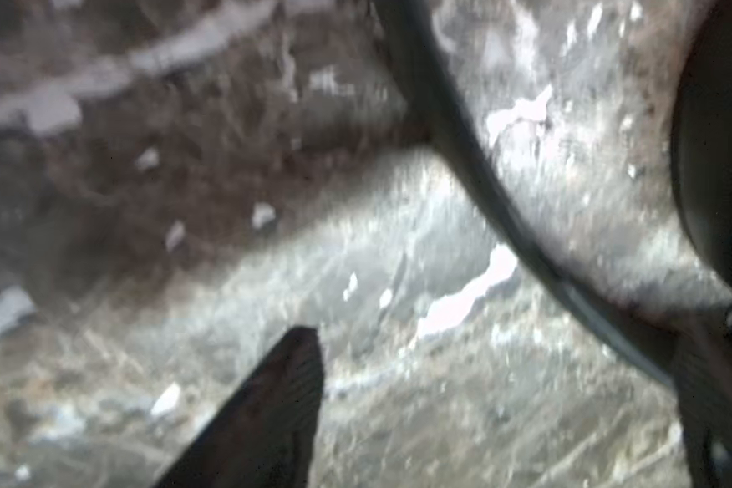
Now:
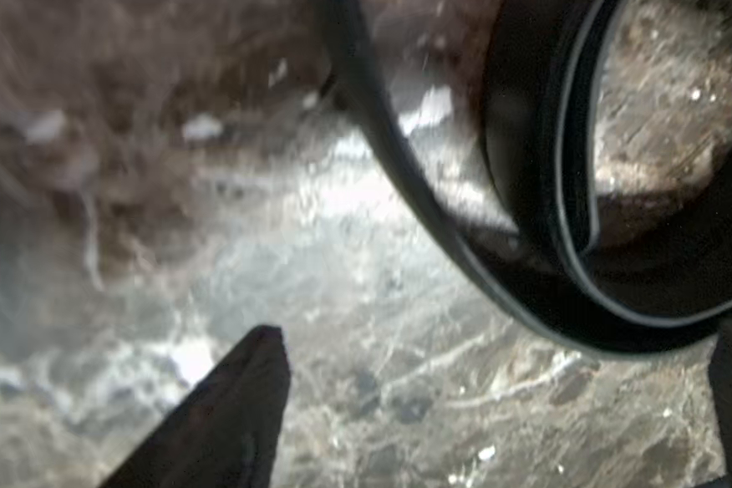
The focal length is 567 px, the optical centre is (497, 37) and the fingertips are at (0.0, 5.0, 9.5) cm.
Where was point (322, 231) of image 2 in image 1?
[423, 399]
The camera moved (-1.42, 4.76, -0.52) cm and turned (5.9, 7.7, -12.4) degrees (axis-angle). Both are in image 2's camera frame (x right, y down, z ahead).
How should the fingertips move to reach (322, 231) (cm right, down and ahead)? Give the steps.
Same point in image 1: (423, 399)
Lens distortion: small
Corrected for the turn = (423, 399) rotated by (-5.9, -7.7, 12.4) degrees = (242, 467)
Parallax in y = 467 - 231 = 236 px
Pixels from centre = 467 - 37 = 430 px
Depth = (focal length × move down - pixels from centre × move ahead) / parallax = (567 × 4.76 - 430 × (-0.52)) / 236 = (2698.92 - (-223.6)) / 236 = 2922.52 / 236 = 12.4 cm
Right of the camera ≈ -3.8 cm
Down from the camera ≈ 4.0 cm
From the fingertips = (right, down, depth) - fingertips = (-3.8, 4.0, 12.4) - (0.0, 5.0, 9.5) = (-3.8, -1.0, 2.9) cm
Would the fingertips close on that exact spot? no
